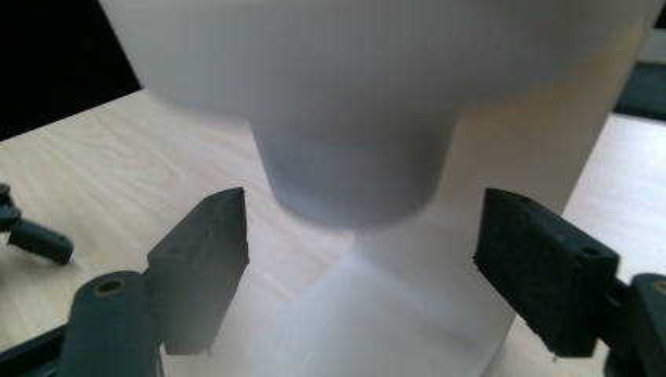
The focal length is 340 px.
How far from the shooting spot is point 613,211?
0.268 metres

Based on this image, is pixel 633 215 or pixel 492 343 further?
pixel 633 215

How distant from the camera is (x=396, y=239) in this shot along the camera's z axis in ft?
0.652

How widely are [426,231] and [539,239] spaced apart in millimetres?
104

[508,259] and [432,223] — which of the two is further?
[432,223]

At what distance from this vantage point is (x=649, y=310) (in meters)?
0.056

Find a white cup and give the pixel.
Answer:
[354, 172]

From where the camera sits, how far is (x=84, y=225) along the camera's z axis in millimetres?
296

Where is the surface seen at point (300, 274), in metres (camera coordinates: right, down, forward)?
(-0.022, 0.060, 0.238)

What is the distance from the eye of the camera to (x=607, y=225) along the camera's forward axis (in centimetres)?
25.6

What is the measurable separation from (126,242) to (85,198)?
96 millimetres

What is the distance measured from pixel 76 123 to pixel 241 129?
255 mm

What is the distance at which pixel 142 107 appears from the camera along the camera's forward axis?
50.4cm

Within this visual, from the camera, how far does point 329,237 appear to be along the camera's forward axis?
26.1 centimetres

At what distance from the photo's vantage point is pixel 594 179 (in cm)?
30.0

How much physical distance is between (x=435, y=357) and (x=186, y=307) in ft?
0.492

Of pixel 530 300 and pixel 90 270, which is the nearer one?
pixel 530 300

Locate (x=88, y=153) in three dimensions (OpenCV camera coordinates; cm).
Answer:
(-28.9, -4.1, 40.2)
